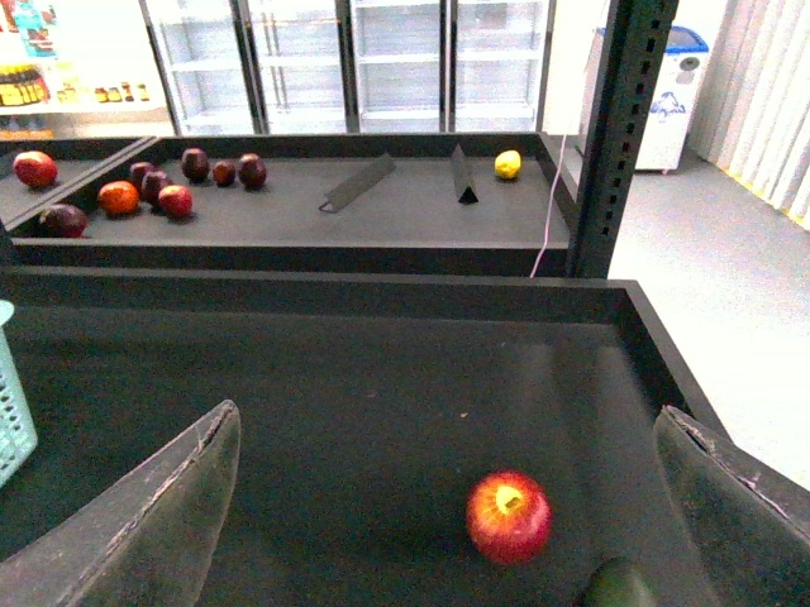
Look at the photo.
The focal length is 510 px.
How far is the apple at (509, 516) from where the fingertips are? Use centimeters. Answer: 40.2
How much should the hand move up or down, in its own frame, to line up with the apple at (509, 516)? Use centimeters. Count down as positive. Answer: 32.2
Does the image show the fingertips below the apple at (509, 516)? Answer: no
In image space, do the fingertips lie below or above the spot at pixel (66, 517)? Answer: above
